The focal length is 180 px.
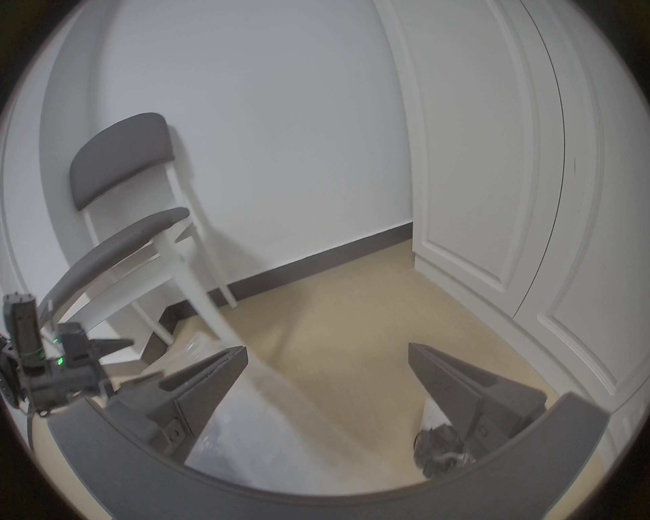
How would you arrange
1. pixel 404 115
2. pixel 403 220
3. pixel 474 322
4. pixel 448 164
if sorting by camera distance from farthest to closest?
pixel 403 220
pixel 404 115
pixel 474 322
pixel 448 164

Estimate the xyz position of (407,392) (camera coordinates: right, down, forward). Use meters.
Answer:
(0.181, 0.287, 0.306)

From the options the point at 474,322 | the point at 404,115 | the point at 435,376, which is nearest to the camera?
the point at 435,376

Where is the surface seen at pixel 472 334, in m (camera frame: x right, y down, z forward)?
(0.401, 0.200, 0.365)

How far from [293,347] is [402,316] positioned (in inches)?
13.17

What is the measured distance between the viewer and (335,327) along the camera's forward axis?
0.509 m

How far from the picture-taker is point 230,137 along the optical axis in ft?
1.473

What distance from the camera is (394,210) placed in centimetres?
76.0

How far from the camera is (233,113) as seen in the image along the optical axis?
415 millimetres

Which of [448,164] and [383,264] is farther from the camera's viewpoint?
[383,264]

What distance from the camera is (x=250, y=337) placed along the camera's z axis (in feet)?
1.724

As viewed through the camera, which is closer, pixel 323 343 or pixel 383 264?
pixel 323 343

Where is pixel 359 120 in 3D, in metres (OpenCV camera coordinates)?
(0.127, -0.522, 0.538)

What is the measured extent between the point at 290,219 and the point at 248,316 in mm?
400

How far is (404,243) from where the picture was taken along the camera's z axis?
83.9 centimetres

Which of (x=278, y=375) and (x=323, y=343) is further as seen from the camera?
(x=323, y=343)

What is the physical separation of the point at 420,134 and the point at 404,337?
550 mm

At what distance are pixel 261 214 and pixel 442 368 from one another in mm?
641

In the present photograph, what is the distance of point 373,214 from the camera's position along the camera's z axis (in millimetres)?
736

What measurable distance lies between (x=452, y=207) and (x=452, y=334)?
337 mm

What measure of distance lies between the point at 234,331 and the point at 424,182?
784 millimetres

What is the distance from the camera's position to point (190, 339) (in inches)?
21.59

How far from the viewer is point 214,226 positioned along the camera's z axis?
1.834 feet
